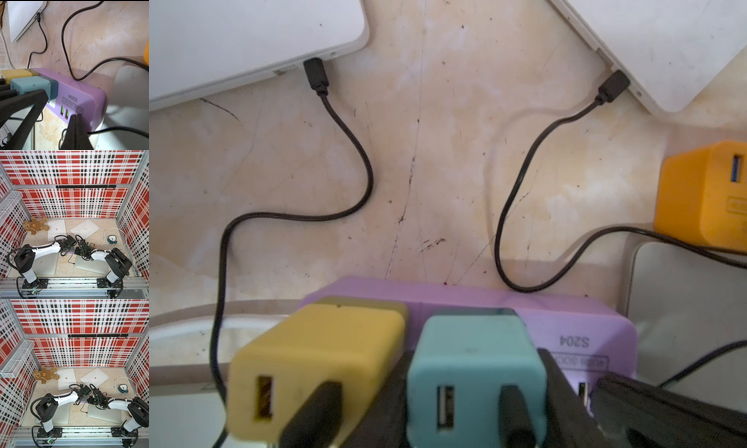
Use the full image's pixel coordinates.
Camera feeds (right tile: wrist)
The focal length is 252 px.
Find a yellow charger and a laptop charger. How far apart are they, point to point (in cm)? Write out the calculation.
Yellow charger: at (314, 349), depth ~ 8.0 cm
Laptop charger: at (476, 369), depth ~ 7.5 cm
Offset in the image plane ~ 5.2 cm
Depth offset = 8.0 - 7.5 = 0.5 cm
Distance = sqrt(offset in the image plane**2 + depth offset**2) = sqrt(5.2**2 + 0.5**2) = 5.2 cm
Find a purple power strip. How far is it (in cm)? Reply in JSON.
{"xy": [570, 329], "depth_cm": 11.7}
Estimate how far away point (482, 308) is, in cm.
11.6
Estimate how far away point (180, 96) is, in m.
0.131
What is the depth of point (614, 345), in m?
0.117
